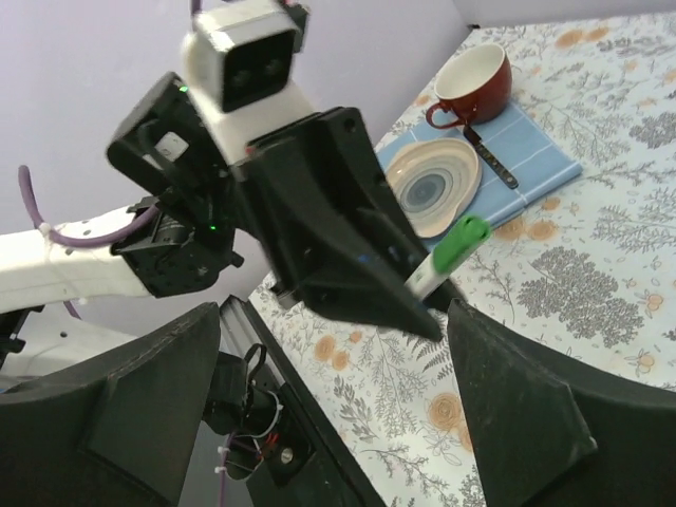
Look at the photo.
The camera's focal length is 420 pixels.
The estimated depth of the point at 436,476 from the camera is 0.414m.
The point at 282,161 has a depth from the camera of 0.192m.
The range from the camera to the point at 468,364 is 0.125m.
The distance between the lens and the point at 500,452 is 0.101m.
